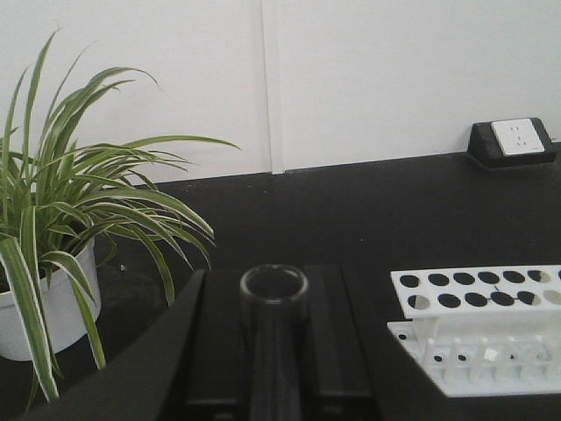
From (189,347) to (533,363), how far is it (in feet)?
1.77

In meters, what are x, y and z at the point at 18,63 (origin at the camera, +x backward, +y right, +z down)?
(-0.795, -0.463, -0.236)

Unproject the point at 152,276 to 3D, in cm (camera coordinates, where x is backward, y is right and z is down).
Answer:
(-67.7, -18.6, 13.2)

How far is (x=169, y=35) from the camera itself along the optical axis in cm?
79.6

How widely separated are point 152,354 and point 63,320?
1.768 ft

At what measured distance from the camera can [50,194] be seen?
0.50 meters

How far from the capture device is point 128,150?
0.51 metres

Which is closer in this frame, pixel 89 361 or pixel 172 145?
pixel 89 361

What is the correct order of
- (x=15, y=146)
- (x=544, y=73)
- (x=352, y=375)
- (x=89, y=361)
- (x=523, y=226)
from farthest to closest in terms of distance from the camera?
(x=544, y=73) → (x=15, y=146) → (x=523, y=226) → (x=89, y=361) → (x=352, y=375)

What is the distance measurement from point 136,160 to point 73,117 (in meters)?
0.12

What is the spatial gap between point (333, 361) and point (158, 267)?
653 mm

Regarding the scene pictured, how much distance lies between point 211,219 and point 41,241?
13.93 inches

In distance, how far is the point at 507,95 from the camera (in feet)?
3.05

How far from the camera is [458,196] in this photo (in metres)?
0.83

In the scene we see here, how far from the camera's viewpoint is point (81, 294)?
42.7 centimetres

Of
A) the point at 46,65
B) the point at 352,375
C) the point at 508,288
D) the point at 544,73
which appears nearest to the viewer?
the point at 352,375

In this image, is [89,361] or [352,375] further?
[89,361]

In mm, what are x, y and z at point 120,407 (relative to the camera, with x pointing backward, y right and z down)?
(-63, -22, 31)

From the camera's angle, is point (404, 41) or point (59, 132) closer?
point (59, 132)

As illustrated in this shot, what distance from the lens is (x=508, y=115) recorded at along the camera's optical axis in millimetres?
954

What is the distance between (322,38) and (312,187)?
0.29 metres

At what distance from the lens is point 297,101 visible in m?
0.89

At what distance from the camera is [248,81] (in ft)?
2.80
